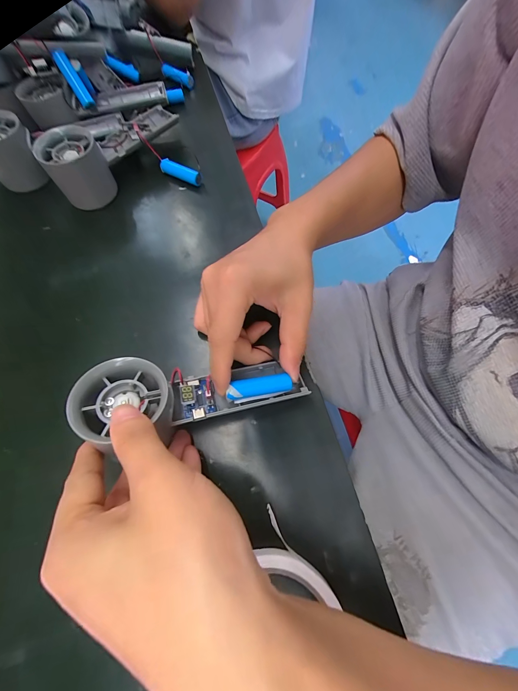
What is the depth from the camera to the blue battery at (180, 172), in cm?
31.8
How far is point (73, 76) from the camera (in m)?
0.30
